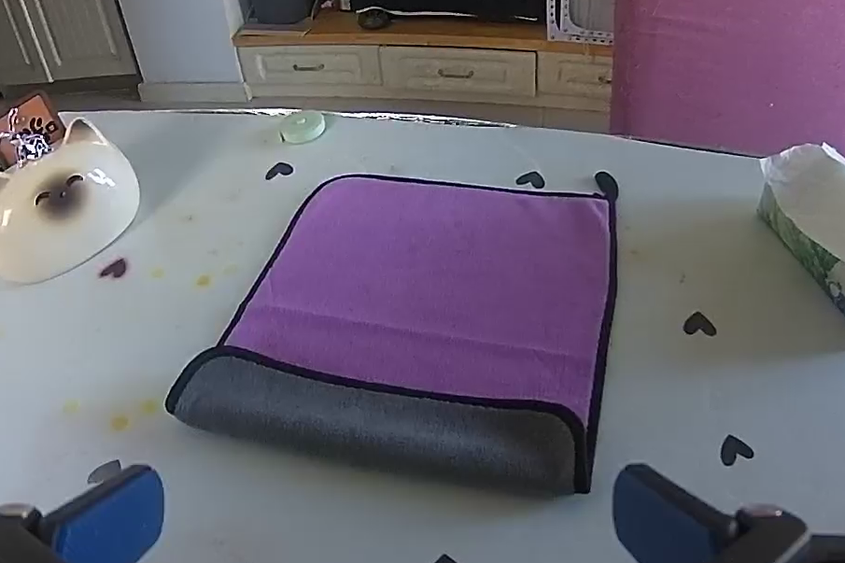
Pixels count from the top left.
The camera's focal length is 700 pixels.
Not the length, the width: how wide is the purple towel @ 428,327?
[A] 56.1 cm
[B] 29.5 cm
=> B
